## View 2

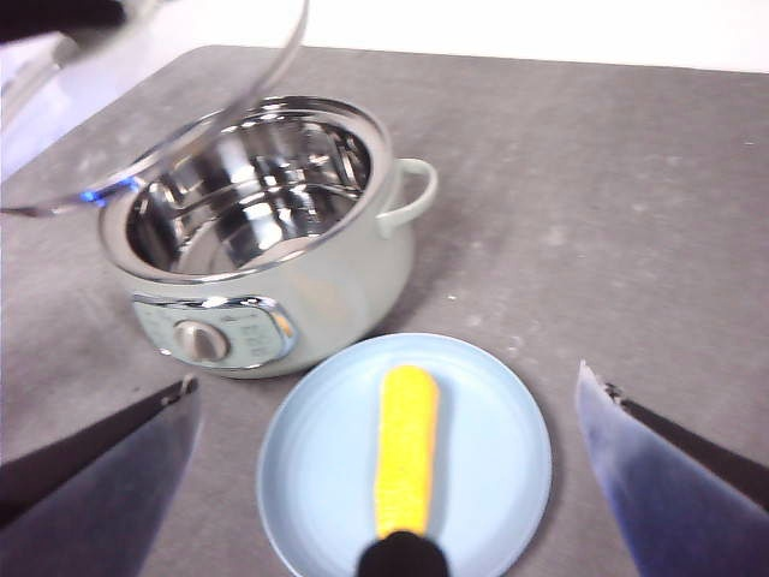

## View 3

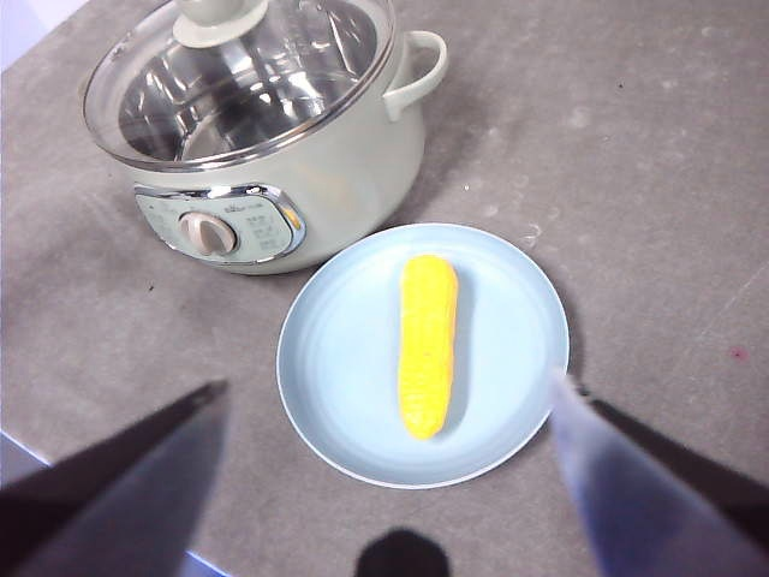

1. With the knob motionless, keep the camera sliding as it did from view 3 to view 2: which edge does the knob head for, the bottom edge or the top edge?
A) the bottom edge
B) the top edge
A) the bottom edge
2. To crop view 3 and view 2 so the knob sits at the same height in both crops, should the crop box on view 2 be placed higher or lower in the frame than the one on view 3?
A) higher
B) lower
B) lower
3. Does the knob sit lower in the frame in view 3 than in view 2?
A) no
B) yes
A) no
